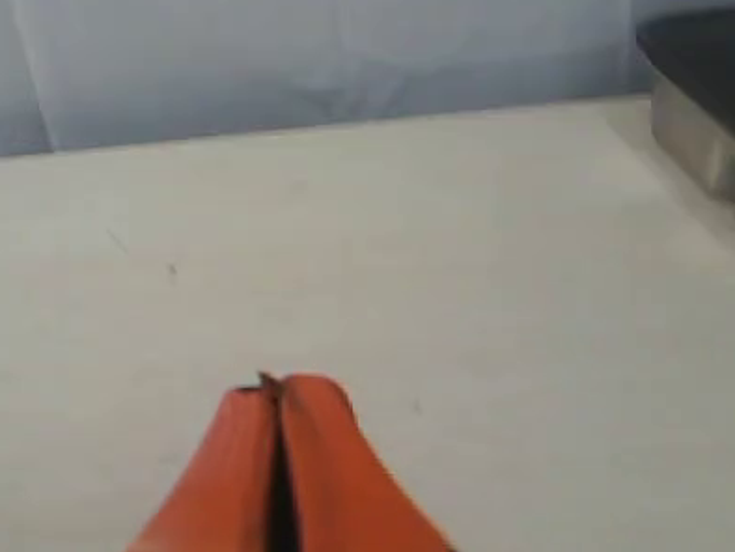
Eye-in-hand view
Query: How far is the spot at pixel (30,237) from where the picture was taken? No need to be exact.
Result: Somewhere near 57 centimetres.
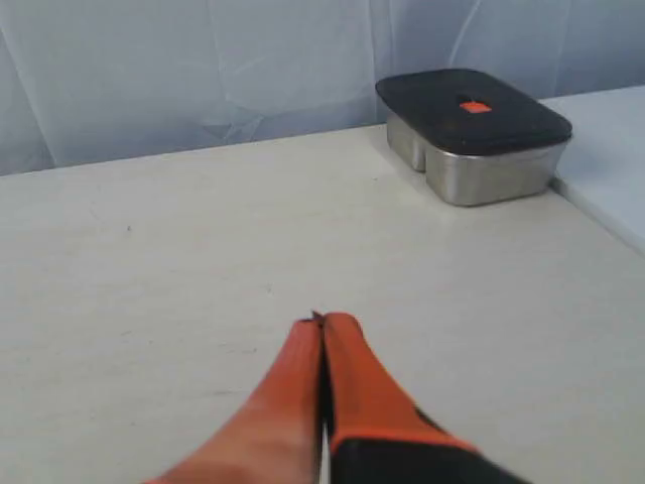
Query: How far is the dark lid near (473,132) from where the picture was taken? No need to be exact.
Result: Somewhere near 50 centimetres.
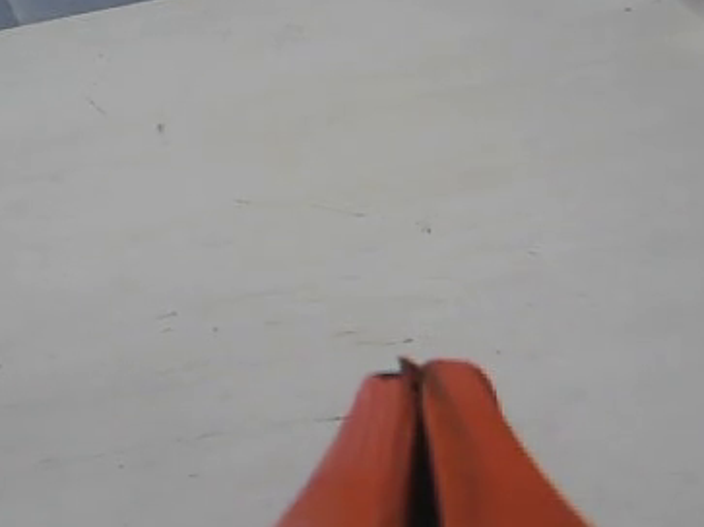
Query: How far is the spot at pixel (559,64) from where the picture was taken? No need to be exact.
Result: Somewhere near 50 centimetres.
